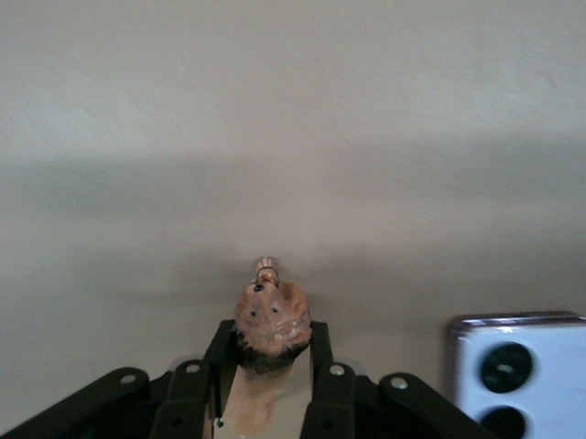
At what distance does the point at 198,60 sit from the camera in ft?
0.578

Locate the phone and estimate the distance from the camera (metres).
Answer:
(518, 375), 0.197 metres

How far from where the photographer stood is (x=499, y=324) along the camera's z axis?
0.194m

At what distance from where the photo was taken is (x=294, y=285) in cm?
14.5

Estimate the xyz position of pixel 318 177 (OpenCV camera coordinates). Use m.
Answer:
(0.012, -0.024, 0.186)

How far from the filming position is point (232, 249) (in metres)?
0.197

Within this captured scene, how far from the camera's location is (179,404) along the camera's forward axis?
0.306 feet

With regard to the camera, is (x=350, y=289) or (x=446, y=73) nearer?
(x=446, y=73)

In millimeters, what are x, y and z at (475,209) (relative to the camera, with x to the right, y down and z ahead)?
(95, -7, 187)

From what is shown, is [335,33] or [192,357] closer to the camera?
[335,33]

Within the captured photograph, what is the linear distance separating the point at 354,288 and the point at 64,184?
170mm

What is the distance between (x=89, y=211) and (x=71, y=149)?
3.4 cm

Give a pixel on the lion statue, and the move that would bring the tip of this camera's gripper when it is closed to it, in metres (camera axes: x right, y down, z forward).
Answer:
[273,315], offset (0.002, -0.028, -0.035)

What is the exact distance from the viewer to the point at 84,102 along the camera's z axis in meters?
0.183

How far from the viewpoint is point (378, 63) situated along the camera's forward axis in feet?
0.568

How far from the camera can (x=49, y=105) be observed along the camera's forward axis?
0.604 ft

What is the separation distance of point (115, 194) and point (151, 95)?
2.23 inches

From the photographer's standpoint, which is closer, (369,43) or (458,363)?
(369,43)

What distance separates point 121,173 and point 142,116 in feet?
0.107
